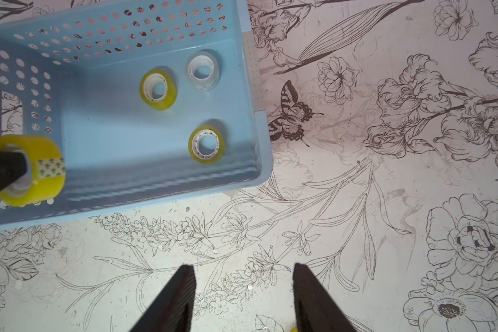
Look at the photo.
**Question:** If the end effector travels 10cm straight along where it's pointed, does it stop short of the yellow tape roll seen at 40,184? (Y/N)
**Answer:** N

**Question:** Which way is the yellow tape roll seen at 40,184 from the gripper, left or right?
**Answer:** left

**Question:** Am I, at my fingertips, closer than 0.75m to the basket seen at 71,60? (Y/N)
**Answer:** Y

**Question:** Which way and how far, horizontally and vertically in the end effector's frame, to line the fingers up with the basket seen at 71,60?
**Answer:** left 24.3cm, up 7.6cm

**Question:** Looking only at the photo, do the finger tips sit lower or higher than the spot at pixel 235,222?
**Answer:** lower

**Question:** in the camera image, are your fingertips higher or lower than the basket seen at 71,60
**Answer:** lower

